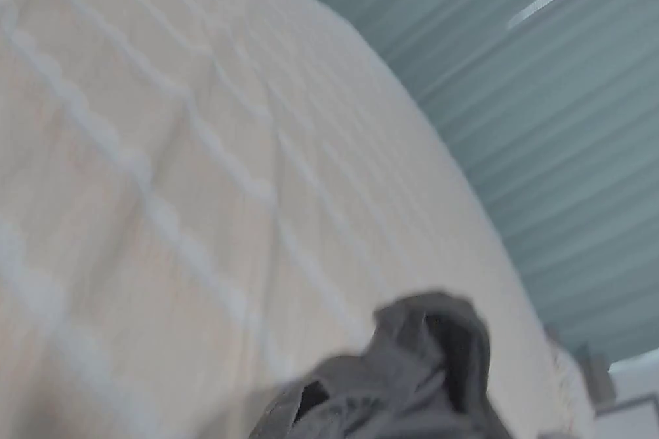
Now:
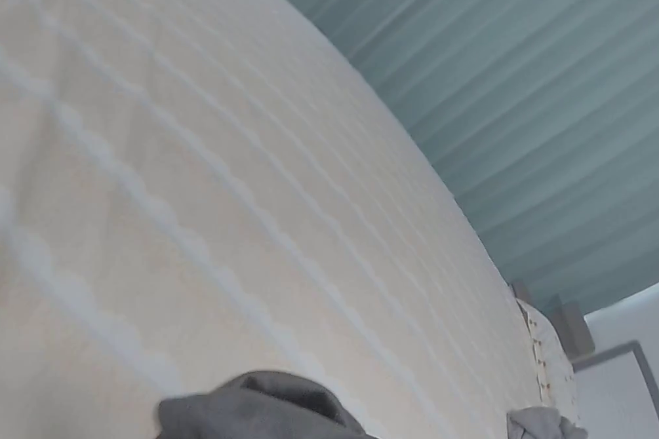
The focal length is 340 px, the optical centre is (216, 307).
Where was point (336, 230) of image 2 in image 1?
[429, 254]
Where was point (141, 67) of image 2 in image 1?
[308, 107]
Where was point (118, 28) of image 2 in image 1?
[284, 70]
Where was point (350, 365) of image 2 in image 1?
hidden
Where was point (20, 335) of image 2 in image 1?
[293, 284]
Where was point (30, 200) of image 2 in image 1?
[281, 196]
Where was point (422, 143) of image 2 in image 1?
[473, 187]
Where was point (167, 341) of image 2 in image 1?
[359, 307]
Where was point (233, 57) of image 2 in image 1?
[352, 104]
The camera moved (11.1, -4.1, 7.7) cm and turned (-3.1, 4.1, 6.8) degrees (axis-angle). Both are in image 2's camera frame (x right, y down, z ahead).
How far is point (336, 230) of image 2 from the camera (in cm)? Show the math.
Match in image 1: (429, 254)
Lens distortion: too large to triangulate
Estimated depth ≈ 31.7 cm
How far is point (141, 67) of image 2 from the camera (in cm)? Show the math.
Match in image 1: (308, 107)
Lens distortion: too large to triangulate
Estimated depth ≈ 24.6 cm
